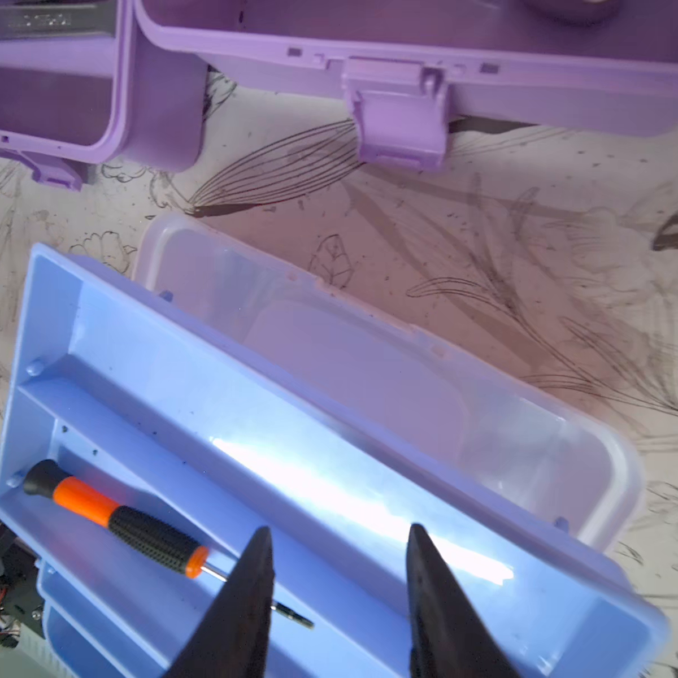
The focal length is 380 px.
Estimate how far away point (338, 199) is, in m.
0.237
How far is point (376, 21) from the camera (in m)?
0.215
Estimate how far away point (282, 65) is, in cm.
18.3
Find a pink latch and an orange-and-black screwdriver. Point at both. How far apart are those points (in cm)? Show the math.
Pink latch: at (394, 92), depth: about 16.7 cm
Orange-and-black screwdriver: at (142, 530), depth: about 17.1 cm
Difference in the image plane: about 21.3 cm
Depth difference = 17.1 - 16.7 = 0.4 cm
Straight-line distance = sqrt(difference in the image plane^2 + depth difference^2) = sqrt(21.3^2 + 0.4^2) = 21.3 cm
